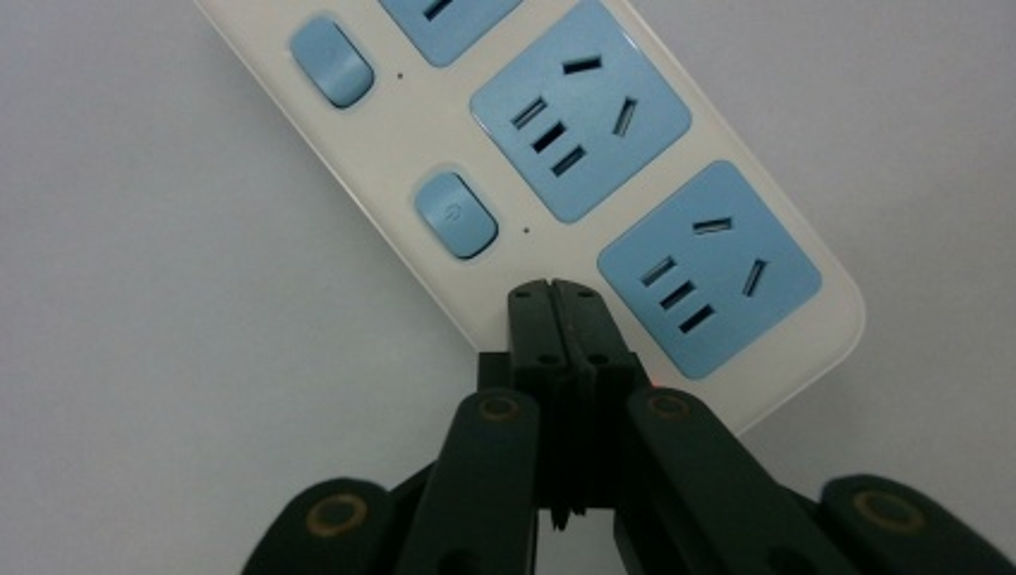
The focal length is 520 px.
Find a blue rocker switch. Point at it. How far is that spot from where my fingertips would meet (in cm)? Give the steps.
Where the fingertips would meet: pixel (552, 322), depth ≈ 11.4 cm
Blue rocker switch: pixel (456, 216), depth ≈ 10.9 cm
Forward = object depth - fingertip depth = 10.9 - 11.4 = -0.5 cm
Right of the fingertips ≈ -2.0 cm
Down from the fingertips ≈ -2.2 cm
Distance = sqrt(forward^2 + right^2 + down^2) = sqrt((-0.5)^2 + (-2.0)^2 + (-2.2)^2) = 3.0 cm
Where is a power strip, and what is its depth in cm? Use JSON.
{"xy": [396, 204], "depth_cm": 11.2}
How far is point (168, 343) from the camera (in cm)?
15.0
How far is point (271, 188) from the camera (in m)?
0.144
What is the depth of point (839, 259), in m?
0.132
